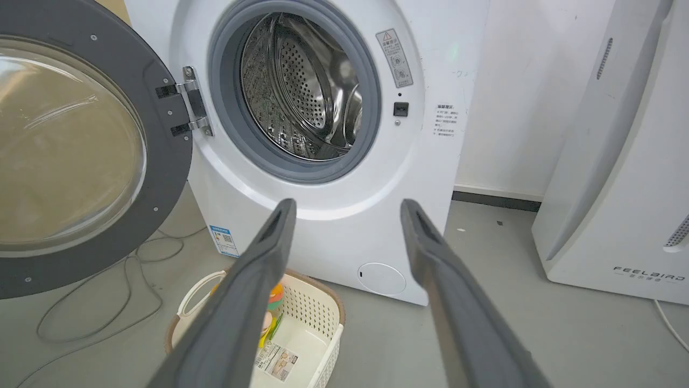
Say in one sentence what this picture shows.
A gripper's two fingers point toward a white front-loading washing machine with its round door open and a cream basket on the floor in front of it.
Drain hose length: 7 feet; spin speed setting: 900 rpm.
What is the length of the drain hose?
7 feet
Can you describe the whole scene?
A white front-loading washer stands on a grey floor with its round door swung open to the left, showing the metal drum inside. In front of it is a cream basket holding a few colourful items, and a white appliance marked FEELBIRD stands to the right. Two dark gripper fingers reach in from the bottom, and a thin cable lies on the floor at the left.
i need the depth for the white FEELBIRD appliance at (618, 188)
It's roughly 0.490 m from the lens.
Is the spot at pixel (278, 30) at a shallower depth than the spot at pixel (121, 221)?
no
